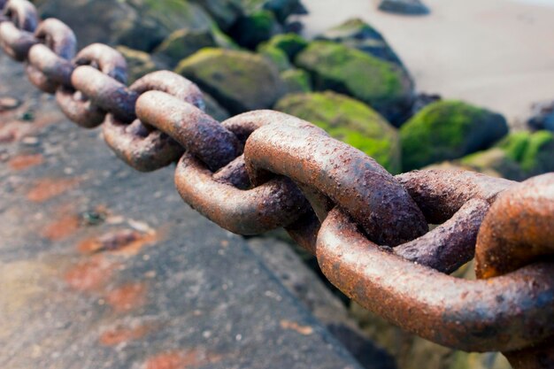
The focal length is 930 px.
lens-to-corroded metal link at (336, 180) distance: 0.9 m
